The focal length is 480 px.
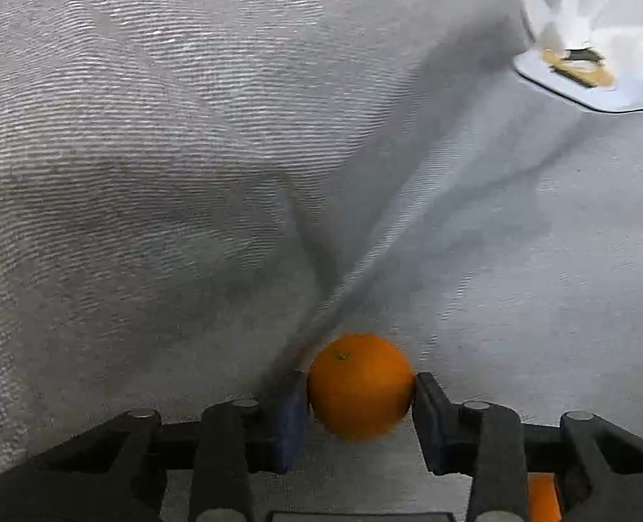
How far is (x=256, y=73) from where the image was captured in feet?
0.371

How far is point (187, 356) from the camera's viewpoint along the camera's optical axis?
0.138m

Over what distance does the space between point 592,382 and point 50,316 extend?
202 mm

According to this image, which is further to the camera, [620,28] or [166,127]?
[620,28]

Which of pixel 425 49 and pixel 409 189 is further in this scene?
pixel 409 189

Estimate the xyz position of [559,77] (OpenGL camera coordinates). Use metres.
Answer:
(0.162, 0.130, -0.284)

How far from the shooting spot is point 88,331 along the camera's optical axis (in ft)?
0.328

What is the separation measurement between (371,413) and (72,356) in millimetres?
86

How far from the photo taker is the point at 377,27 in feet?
0.446

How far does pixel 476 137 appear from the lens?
268 millimetres

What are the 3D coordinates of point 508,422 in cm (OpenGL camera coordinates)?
(4.0, -3.5, -9.3)

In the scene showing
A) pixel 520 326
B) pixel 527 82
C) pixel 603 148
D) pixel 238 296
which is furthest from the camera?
pixel 527 82

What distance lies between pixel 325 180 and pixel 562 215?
146 millimetres

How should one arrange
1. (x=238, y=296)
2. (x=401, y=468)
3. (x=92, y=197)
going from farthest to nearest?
1. (x=401, y=468)
2. (x=238, y=296)
3. (x=92, y=197)

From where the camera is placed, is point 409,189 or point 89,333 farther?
point 409,189

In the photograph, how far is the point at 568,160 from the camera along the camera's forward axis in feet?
0.787

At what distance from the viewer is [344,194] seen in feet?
0.531

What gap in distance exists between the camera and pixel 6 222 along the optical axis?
0.080 metres

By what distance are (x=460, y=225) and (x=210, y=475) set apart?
19.2 cm

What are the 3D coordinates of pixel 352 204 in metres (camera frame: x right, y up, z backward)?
(0.011, 0.021, -0.175)

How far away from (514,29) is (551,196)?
3.98 inches

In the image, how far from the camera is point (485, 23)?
18.2cm

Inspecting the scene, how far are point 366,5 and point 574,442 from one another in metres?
0.132
